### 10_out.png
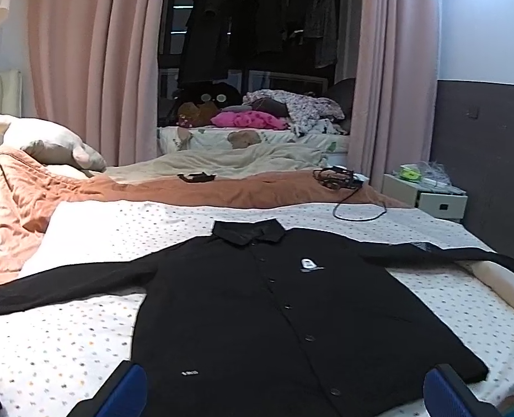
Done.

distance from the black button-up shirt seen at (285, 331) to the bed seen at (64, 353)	332 mm
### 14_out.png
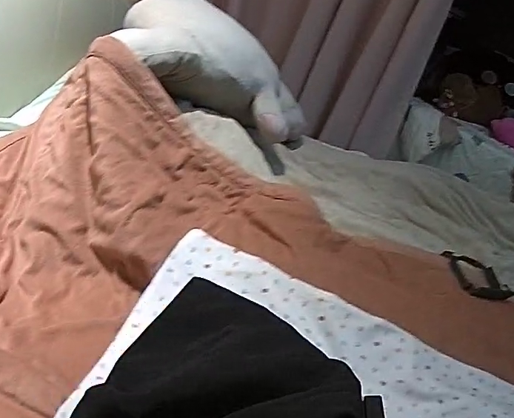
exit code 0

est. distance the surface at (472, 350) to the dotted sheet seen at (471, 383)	50 mm
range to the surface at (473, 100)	1506 mm
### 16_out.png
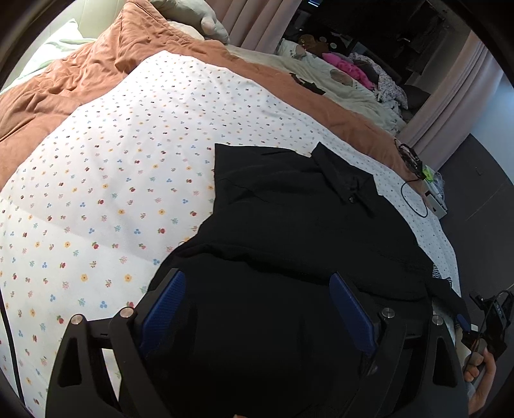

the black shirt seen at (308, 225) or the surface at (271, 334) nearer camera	the surface at (271, 334)
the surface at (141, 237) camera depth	171 mm
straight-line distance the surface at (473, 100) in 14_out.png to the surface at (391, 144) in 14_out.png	507 mm
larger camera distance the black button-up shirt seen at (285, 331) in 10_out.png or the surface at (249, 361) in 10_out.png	the black button-up shirt seen at (285, 331) in 10_out.png
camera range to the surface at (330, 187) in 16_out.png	317 mm
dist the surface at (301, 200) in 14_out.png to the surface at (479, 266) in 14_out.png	330 mm
